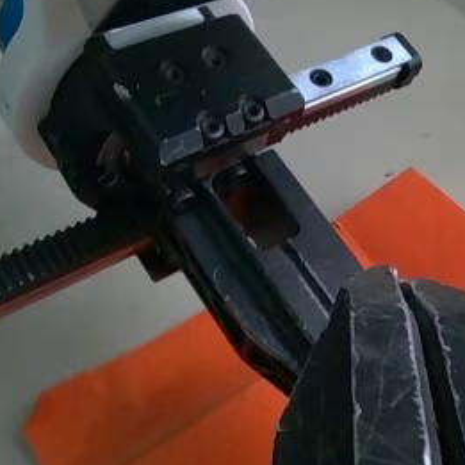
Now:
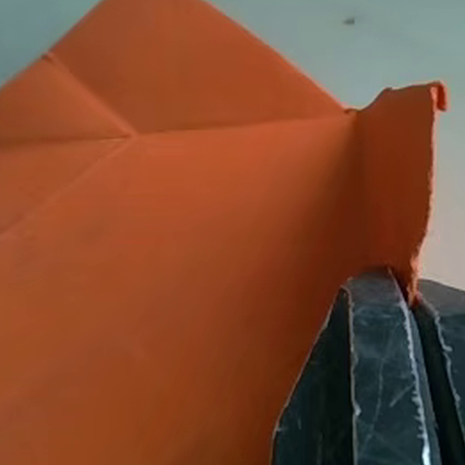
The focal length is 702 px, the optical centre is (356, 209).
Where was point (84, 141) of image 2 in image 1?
hidden
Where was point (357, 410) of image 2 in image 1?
on the gripper
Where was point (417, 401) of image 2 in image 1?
on the gripper
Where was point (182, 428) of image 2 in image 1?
out of view
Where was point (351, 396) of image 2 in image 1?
on the gripper
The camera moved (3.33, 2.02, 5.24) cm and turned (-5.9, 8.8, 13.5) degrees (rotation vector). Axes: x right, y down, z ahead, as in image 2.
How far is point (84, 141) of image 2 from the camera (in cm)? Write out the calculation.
In image 1: hidden, so can't triangulate
Depth: about 14.8 cm
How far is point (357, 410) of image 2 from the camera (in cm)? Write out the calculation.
In image 1: it moves with the camera, so can't triangulate
Depth: about 6.4 cm
